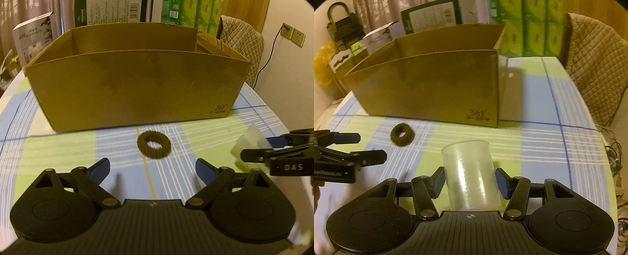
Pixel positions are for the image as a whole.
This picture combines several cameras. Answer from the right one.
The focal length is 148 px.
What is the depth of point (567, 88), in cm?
29.2
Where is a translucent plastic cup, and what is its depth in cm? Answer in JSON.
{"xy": [471, 176], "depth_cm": 12.4}
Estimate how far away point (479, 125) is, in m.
0.243
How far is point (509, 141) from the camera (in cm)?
22.1
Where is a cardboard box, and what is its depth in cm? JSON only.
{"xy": [431, 88], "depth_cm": 20.1}
